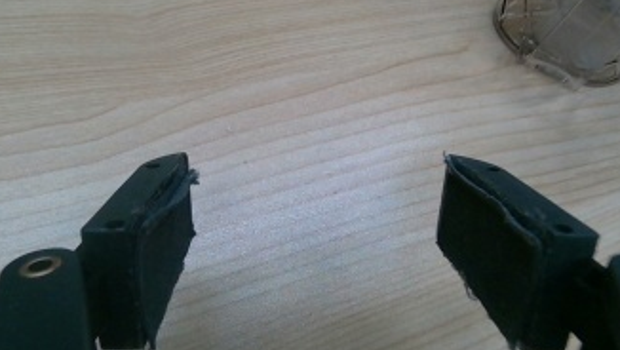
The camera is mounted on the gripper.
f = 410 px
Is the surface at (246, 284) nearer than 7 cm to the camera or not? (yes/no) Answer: No.
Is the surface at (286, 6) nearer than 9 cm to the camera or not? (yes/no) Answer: No.
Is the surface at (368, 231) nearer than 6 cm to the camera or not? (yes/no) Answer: No.
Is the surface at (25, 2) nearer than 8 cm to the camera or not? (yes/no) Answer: No.
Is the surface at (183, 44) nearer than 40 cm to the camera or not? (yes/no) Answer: Yes.
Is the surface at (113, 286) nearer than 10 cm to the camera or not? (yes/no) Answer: Yes.
